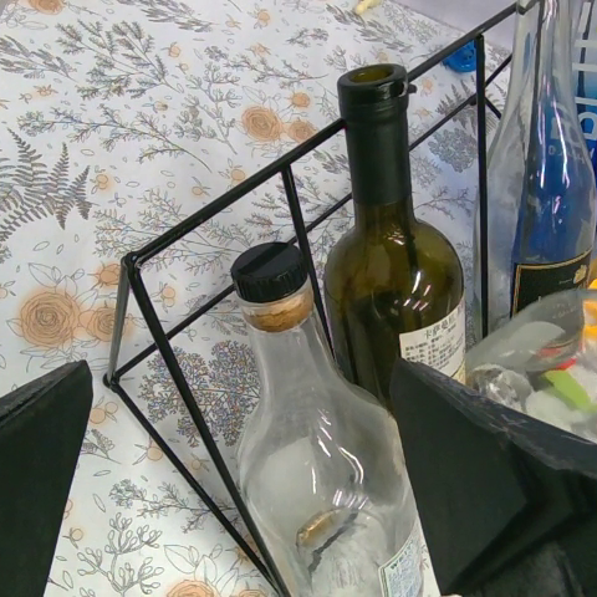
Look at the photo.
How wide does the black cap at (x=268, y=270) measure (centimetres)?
approximately 2.7 cm
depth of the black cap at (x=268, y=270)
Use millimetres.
approximately 197 mm
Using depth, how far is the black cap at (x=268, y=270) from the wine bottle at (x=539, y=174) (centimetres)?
approximately 25.7 cm
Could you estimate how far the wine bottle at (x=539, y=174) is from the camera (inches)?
approximately 14.0 in
